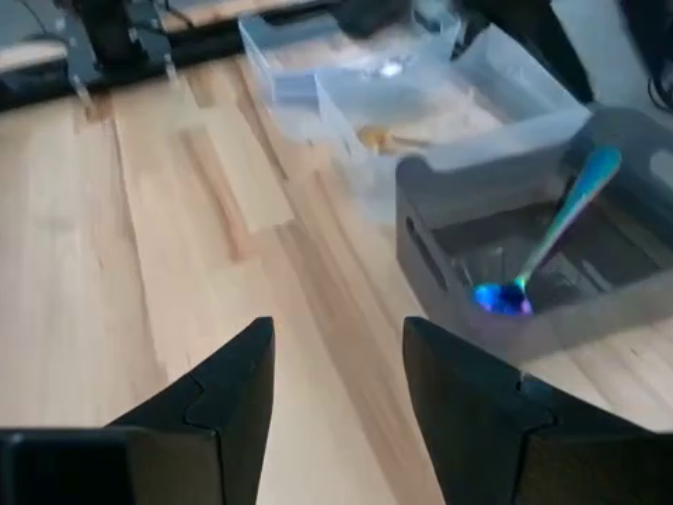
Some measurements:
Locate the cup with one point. Not in frame
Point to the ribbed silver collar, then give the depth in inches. Not in the image
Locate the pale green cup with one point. No pale green cup in this image
